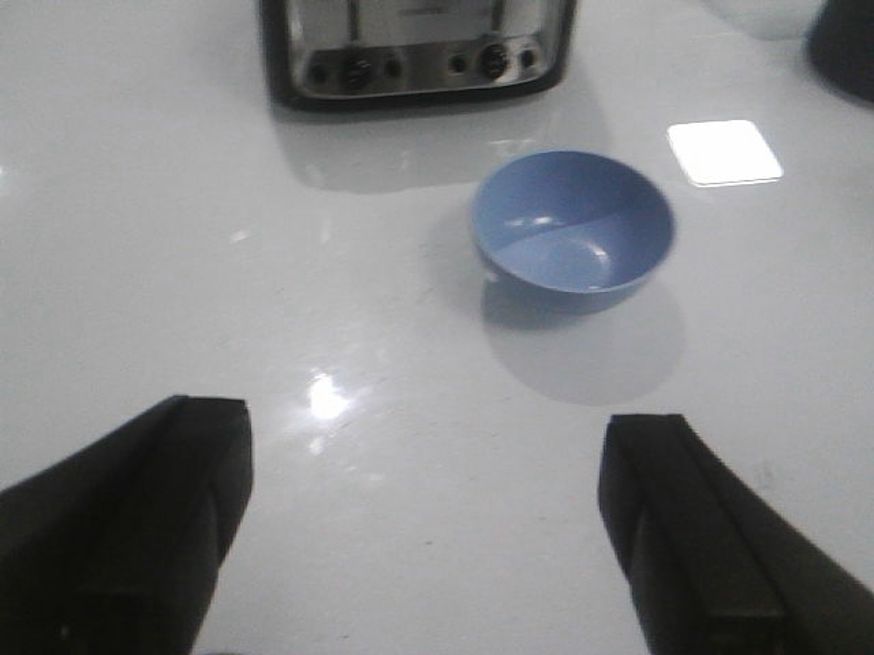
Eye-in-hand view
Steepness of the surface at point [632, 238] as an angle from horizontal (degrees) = 59
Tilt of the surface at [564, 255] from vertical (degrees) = 83
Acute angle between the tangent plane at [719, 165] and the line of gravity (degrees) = 89
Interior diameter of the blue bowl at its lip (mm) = 130
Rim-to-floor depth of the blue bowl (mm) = 54
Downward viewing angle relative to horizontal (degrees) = 53
